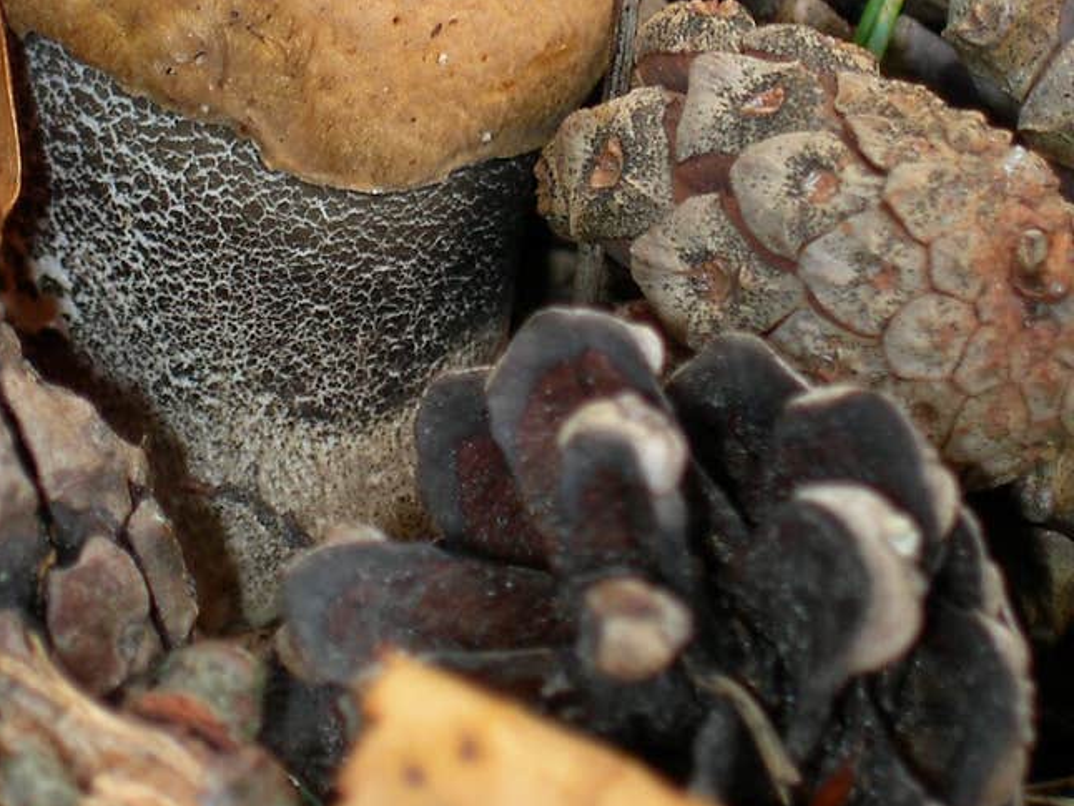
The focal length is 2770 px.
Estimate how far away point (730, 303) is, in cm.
17.0
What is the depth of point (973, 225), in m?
0.17
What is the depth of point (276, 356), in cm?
18.2
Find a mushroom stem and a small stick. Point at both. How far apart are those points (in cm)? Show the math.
Mushroom stem: at (263, 313), depth ≈ 18.0 cm
Small stick: at (625, 7), depth ≈ 18.0 cm
Gap in the image plane ≈ 3.1 cm
Depth gap = 18.0 − 18.0 = 0.0 cm
Total distance = √(gap in the image plane² + depth gap²) = √(3.1² + 0.0²) = 3.1 cm
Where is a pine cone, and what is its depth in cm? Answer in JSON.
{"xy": [707, 589], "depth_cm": 15.5}
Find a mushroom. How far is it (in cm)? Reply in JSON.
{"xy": [296, 55], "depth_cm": 16.6}
